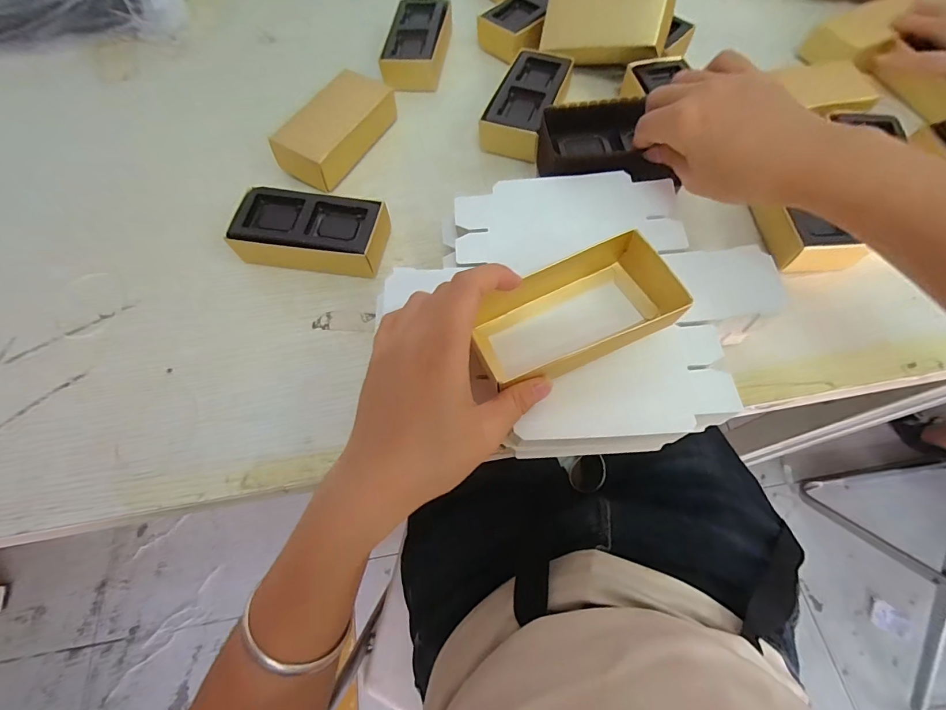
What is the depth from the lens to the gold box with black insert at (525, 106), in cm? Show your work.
Edges: (546, 54), (500, 156)
Actual size across the line of sight ≈ 10.7 cm
Size in the image = sqrt((546 - 500)^2 + (156 - 54)^2) = 112 px
Focal length ≈ 420 px
Distance = focal length * actual size / size in the image = 420 * 10.7 / 112 = 40.1 cm
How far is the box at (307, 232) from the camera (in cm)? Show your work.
Edges: (230, 223), (387, 242)
Actual size across the line of sight ≈ 12.7 cm
Size in the image = sqrt((387 - 230)^2 + (242 - 223)^2) = 158 px
Distance = focal length * actual size / size in the image = 420 * 12.7 / 158 = 33.8 cm
